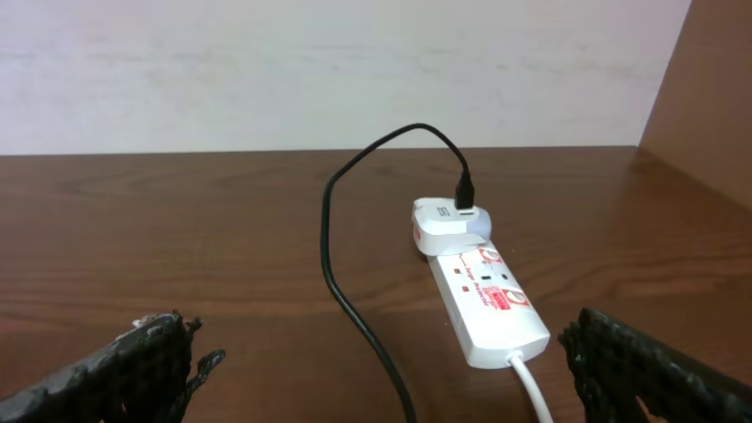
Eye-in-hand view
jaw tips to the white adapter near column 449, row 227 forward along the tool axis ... 23.3 cm.
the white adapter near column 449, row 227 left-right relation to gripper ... Right.
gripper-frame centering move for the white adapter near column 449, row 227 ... 6.7 cm right; 8.5 cm down.
